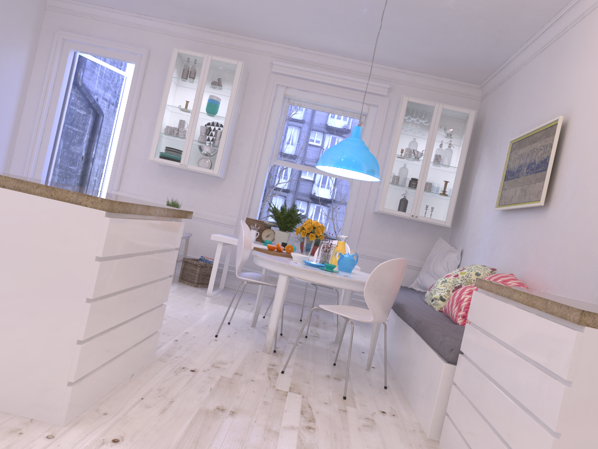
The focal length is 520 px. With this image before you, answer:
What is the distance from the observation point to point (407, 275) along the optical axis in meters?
6.07

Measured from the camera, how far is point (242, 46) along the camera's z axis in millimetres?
6163

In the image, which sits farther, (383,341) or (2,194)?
(383,341)

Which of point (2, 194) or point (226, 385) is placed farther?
point (226, 385)

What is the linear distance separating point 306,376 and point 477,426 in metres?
1.29

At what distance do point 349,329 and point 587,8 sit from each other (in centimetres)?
333

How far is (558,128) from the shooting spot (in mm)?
3542

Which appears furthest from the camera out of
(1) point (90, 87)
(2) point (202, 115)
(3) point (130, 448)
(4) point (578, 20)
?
(1) point (90, 87)

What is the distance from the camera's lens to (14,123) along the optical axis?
20.3 feet

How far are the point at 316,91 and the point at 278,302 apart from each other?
3.37m

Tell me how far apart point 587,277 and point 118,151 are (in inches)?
206

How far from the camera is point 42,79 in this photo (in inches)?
247

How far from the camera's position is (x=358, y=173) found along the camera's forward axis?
4600mm

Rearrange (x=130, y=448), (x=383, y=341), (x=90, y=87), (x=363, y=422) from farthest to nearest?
(x=90, y=87), (x=383, y=341), (x=363, y=422), (x=130, y=448)

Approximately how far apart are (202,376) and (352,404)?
83 centimetres

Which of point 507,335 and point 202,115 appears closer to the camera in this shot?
point 507,335

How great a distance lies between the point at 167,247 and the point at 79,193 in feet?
2.73

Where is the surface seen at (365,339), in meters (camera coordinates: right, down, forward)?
(0.62, 1.07, 4.81)

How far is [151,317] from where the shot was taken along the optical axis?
2682mm

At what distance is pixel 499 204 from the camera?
14.4ft

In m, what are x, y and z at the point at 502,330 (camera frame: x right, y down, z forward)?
(0.82, 0.42, 2.08)

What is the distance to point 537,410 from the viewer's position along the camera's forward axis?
5.40ft

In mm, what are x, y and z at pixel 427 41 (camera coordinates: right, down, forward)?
(1259, -1793, 5087)
